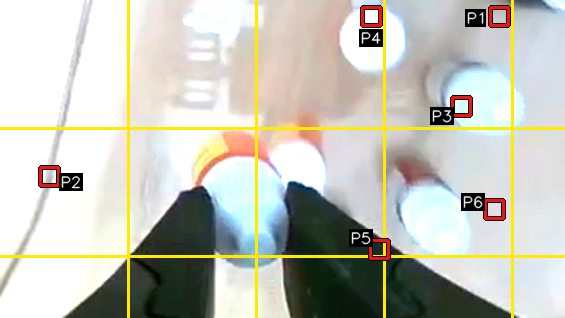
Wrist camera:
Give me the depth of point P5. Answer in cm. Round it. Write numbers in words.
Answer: eight centimetres
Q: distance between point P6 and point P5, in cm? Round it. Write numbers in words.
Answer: fourteen centimetres
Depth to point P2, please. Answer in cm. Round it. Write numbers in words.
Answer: twenty-one centimetres
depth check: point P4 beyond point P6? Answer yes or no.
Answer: no
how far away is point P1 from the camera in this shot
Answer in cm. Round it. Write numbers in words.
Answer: nineteen centimetres
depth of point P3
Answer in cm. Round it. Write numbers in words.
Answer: seventeen centimetres
